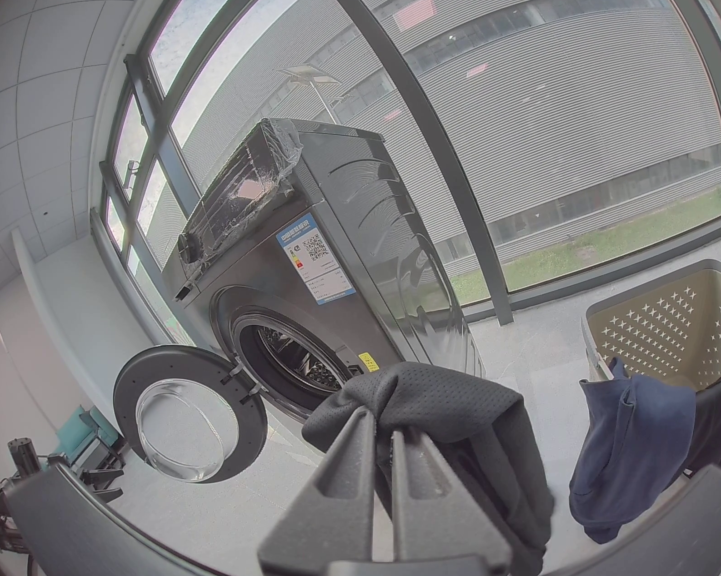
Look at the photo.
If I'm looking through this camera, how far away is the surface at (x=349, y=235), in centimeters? about 29.8 cm
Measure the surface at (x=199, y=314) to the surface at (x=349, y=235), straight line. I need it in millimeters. about 494 mm
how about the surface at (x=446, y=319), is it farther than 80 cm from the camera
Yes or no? no
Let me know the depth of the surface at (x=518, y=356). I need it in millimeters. about 735 mm
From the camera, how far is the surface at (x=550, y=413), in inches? about 19.6 in
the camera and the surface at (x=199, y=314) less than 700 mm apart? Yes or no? yes
